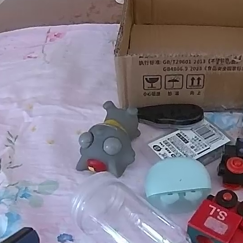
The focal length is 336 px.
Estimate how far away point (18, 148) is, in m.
0.350
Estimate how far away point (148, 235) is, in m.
0.276
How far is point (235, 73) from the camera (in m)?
0.360
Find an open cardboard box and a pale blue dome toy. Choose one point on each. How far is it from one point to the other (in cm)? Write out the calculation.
Open cardboard box: pixel (218, 70), depth ≈ 35.7 cm
Pale blue dome toy: pixel (178, 185), depth ≈ 28.8 cm
Offset across the image ≈ 13.0 cm
Depth offset = 35.7 − 28.8 = 6.9 cm
Distance = √(offset across the image² + depth offset²) = √(13.0² + 6.9²) = 14.7 cm
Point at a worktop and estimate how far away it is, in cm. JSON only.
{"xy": [46, 5], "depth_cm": 69.1}
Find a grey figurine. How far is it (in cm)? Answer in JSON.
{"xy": [108, 146], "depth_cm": 30.8}
